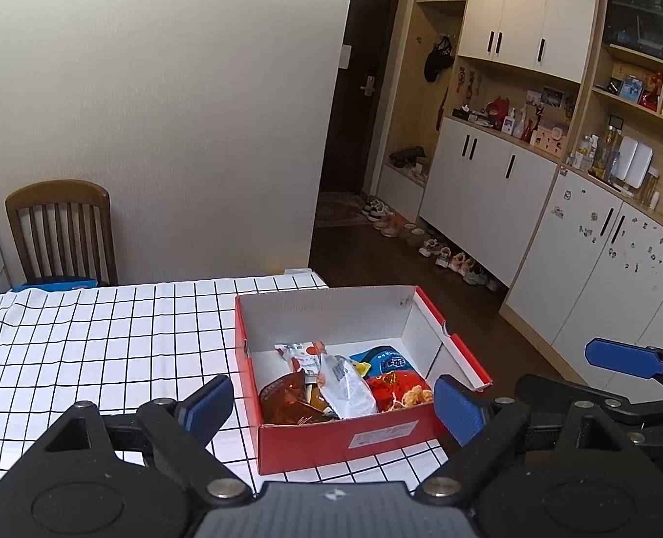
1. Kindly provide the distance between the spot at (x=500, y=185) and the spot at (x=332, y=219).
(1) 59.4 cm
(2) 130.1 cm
2
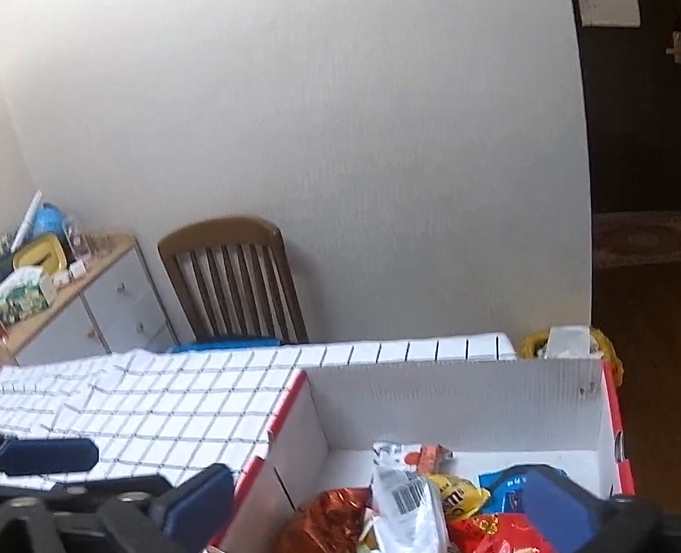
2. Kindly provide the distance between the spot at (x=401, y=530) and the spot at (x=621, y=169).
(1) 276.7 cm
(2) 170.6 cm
1
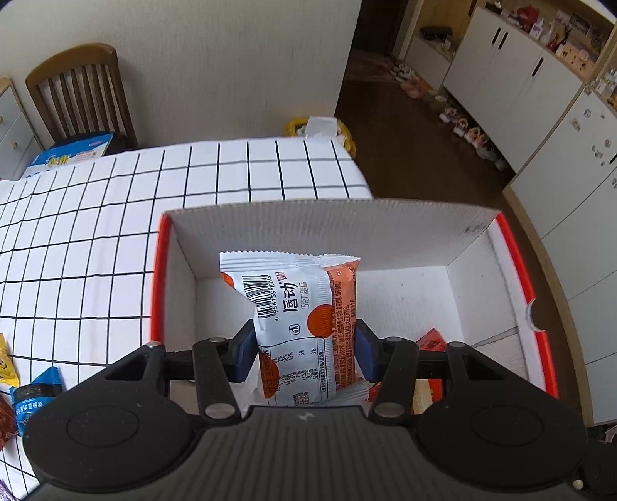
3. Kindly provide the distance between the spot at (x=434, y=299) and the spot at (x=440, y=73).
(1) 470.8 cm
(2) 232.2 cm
2
